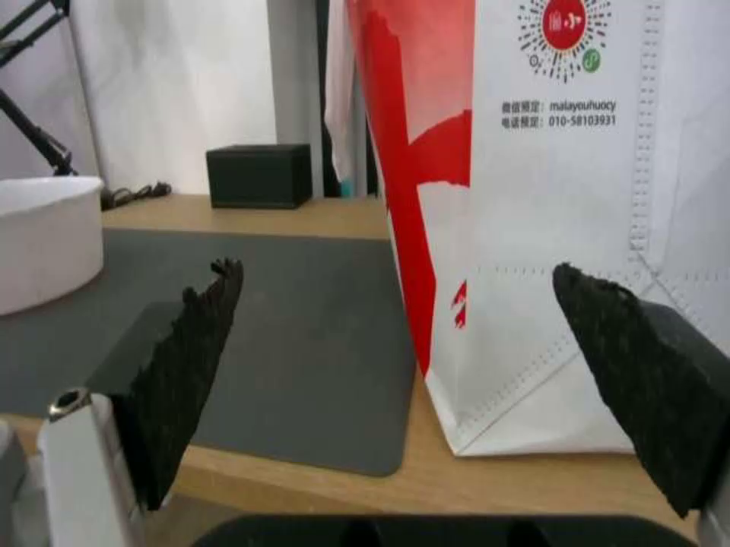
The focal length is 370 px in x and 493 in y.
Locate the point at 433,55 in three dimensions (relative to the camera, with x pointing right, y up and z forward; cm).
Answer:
(3.9, 9.5, 21.5)

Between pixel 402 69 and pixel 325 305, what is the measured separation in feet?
0.896

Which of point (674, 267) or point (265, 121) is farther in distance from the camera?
point (265, 121)

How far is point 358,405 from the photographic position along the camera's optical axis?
0.313 metres

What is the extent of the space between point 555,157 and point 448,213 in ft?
0.212

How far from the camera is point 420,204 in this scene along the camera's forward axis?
0.237 meters

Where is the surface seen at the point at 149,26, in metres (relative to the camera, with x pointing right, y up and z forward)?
(-0.534, 0.455, 0.898)

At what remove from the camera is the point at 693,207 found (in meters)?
0.209

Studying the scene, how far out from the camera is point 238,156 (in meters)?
0.786

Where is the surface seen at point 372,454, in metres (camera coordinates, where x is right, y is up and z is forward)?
(0.003, -0.099, 0.270)

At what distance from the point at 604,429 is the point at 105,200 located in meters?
1.017

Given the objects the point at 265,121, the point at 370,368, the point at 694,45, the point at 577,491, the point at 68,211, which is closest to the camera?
the point at 694,45

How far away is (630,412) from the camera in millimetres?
89

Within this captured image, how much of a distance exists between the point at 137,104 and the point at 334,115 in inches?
35.04

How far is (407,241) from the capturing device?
0.249 metres

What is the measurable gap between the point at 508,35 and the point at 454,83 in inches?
1.34

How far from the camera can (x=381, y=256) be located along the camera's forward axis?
580 mm

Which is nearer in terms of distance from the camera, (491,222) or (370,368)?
(491,222)

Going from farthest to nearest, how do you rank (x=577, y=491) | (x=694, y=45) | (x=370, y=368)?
(x=370, y=368), (x=577, y=491), (x=694, y=45)

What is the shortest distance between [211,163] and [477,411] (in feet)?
2.414

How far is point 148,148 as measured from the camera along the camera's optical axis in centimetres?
97.5

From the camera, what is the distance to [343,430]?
29.2 cm

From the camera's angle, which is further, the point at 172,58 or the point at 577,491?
the point at 172,58
